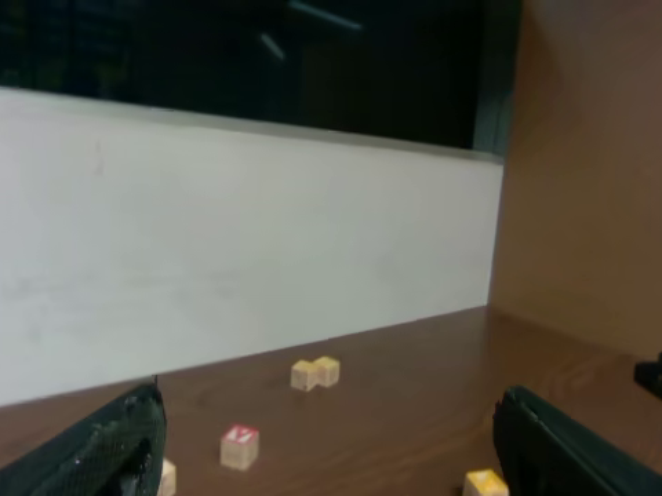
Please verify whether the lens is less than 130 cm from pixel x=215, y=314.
yes

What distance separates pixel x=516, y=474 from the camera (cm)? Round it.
Roughly 9 cm from the viewpoint.

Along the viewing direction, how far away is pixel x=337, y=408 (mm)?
595 mm or so.

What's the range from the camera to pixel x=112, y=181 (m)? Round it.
Depth: 0.56 m.

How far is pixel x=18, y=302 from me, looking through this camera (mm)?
Depth: 516 mm.

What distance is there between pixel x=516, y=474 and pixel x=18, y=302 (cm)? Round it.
approx 59 cm

